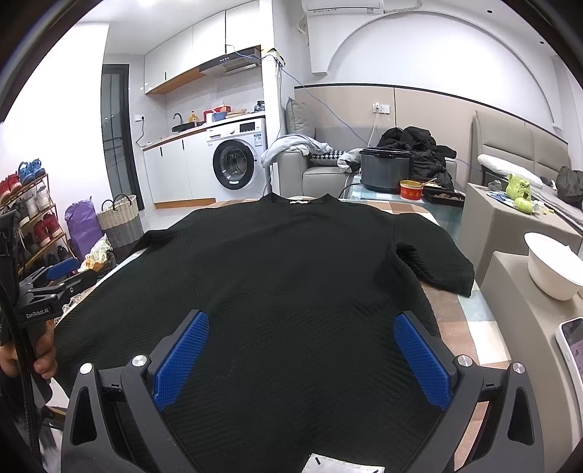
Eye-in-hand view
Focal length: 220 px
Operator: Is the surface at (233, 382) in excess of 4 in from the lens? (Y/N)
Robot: Y
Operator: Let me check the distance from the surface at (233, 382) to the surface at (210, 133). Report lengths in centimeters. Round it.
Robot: I'd say 235 cm.
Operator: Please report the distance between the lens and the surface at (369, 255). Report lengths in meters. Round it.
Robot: It's 0.35 m away.
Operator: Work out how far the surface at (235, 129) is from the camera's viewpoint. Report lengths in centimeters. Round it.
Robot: Depth: 185 cm.
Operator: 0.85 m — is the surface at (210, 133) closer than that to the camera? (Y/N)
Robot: N
